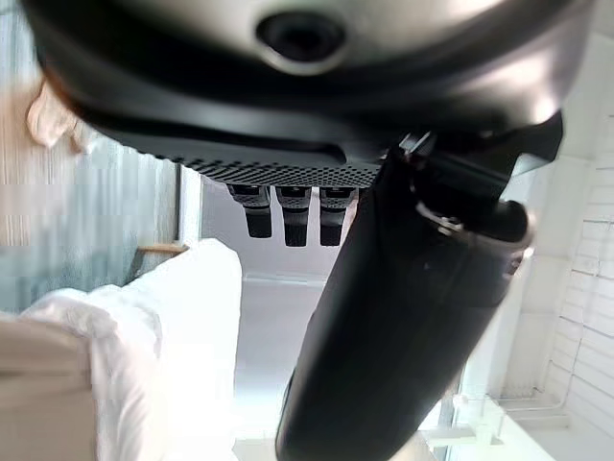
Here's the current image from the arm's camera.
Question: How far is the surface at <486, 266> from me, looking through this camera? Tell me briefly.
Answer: About 0.062 m from the camera.

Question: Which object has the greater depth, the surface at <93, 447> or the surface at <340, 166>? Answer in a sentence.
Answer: The surface at <93, 447> is the farther one.

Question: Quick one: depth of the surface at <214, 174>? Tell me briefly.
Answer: Around 0.085 m.

